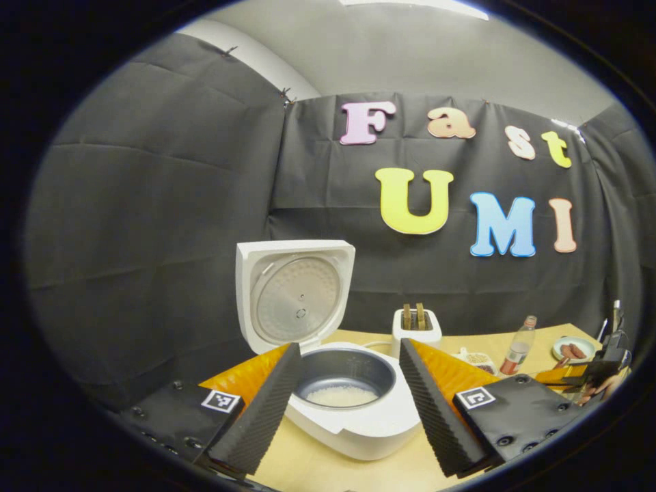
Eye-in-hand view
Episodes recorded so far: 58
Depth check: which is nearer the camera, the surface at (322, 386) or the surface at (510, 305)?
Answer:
The surface at (322, 386).
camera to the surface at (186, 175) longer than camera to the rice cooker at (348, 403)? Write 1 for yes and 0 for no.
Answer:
1
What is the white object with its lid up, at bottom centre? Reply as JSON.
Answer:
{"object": "rice cooker"}
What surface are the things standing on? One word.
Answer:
Table
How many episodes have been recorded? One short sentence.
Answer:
58 episodes have been recorded so far.
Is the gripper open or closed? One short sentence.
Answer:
The gripper is open.
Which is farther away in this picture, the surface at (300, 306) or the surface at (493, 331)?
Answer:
The surface at (493, 331).
